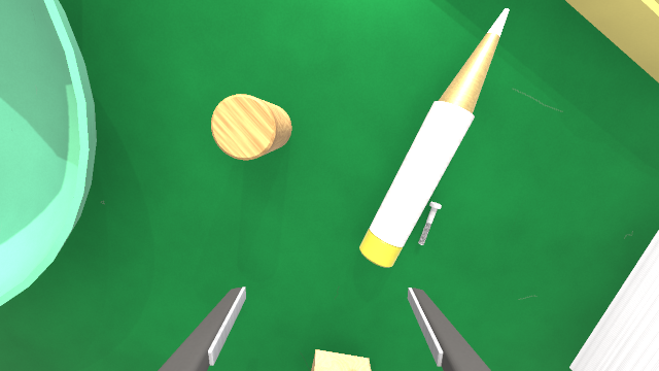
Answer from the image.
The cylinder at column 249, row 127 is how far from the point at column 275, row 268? 88 millimeters
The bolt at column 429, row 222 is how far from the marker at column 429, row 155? 40 millimeters
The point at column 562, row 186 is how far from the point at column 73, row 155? 242 millimeters
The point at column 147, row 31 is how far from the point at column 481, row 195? 181 millimeters
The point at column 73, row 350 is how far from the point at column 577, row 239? 298 millimeters
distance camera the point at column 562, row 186 140 millimeters
